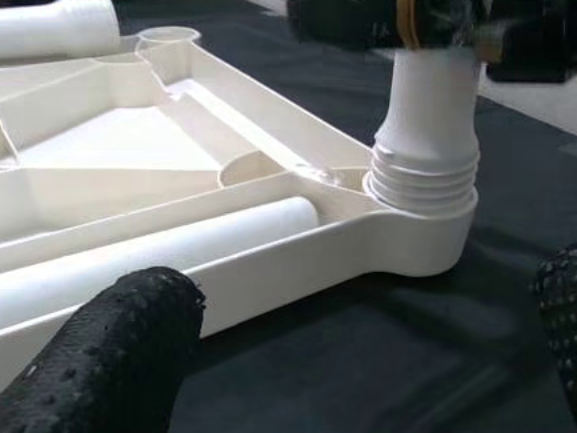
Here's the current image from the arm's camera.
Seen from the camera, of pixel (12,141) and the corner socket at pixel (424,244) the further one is pixel (12,141).
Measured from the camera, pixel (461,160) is 245 mm away.
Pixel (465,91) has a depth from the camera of 230 mm.
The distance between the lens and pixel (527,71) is 194 mm.
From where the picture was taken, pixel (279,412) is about 203 mm away.
